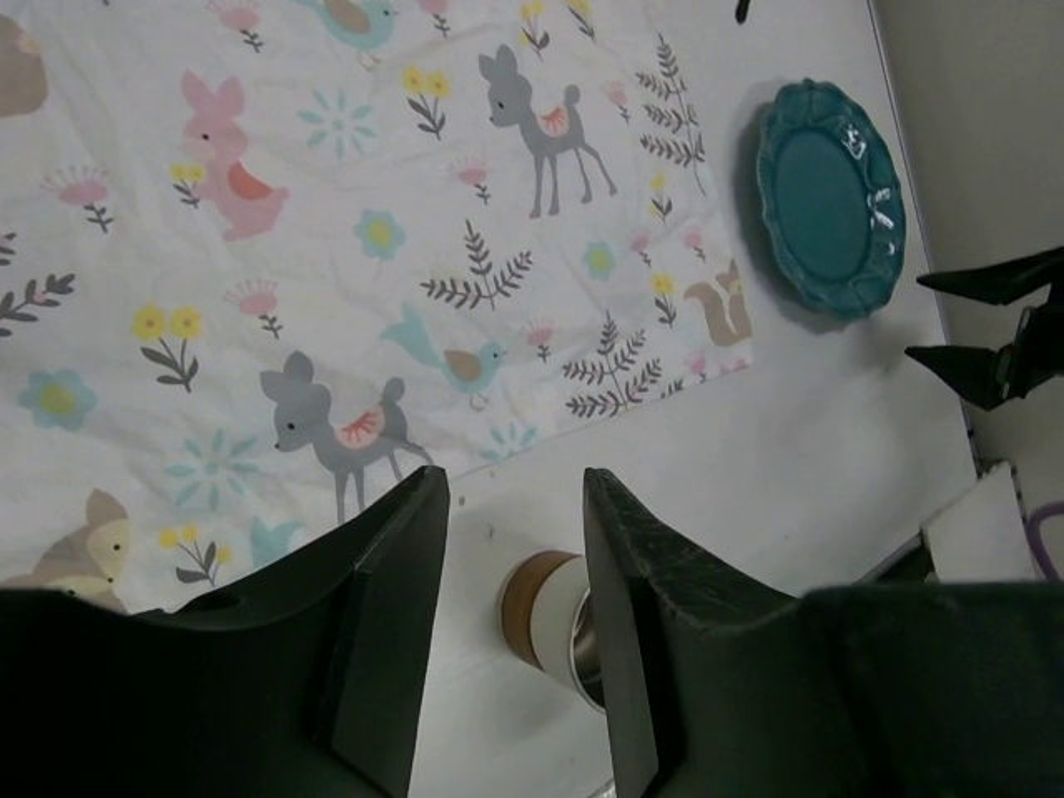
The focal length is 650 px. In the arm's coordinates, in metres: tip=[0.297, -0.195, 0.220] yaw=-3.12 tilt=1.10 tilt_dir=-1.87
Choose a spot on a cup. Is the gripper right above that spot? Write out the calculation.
Cup: at (544, 607)
Going straight down, the gripper lands at: (312, 484)
Error right in the image ≈ 0.109 m
Error up in the image ≈ -0.064 m
Image right, in the arm's axes = (cos(yaw), sin(yaw)) = (cos(-3.12), sin(-3.12)) = (-1.000, -0.022)
Image up, in the arm's axes = (-sin(yaw), cos(yaw)) = (0.022, -1.000)
Move = error right · image right + error up · image up = 0.109 · (-1.000, -0.022) + (-0.064) · (0.022, -1.000) = (-0.110, 0.062) m
Target = tip + move = (0.297, -0.195) + (-0.110, 0.062) = (0.187, -0.133) m
Length of the move = √((-0.110)² + 0.062²) = 0.126 m
Lined up (within 0.02 m)? 0.126 ≥ 0.02, so no
